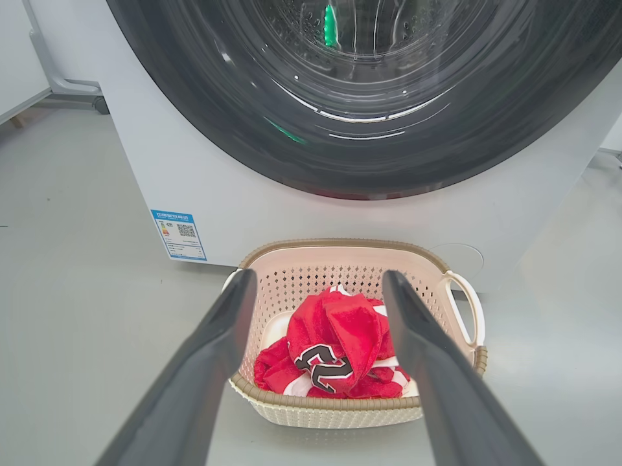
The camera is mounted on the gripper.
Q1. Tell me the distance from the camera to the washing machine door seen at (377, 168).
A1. It's 13.9 inches away.

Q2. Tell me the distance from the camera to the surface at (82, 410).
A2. It's 13.5 inches away.

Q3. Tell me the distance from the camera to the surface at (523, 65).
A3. It's 11.1 inches away.

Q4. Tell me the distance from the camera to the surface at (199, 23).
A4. It's 12.3 inches away.

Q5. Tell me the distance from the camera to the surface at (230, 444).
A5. It's 13.6 inches away.

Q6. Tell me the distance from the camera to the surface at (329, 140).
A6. It's 13.9 inches away.

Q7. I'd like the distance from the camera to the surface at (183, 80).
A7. 13.2 inches or so.

